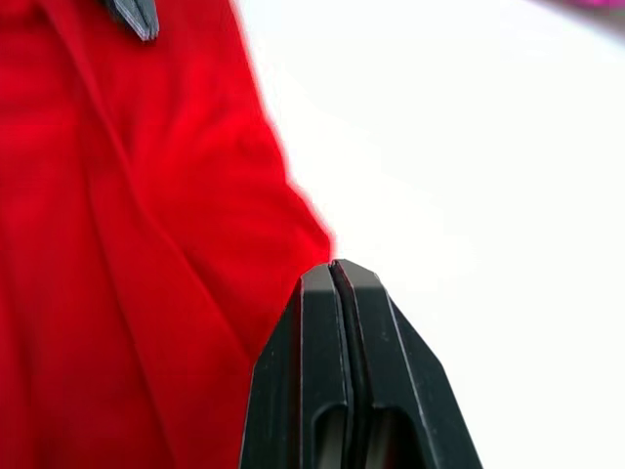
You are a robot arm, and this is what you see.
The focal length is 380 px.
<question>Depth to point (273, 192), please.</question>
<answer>About 0.156 m.</answer>
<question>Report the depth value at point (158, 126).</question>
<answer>About 0.168 m.</answer>
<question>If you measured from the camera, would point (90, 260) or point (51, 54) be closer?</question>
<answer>Point (90, 260).</answer>
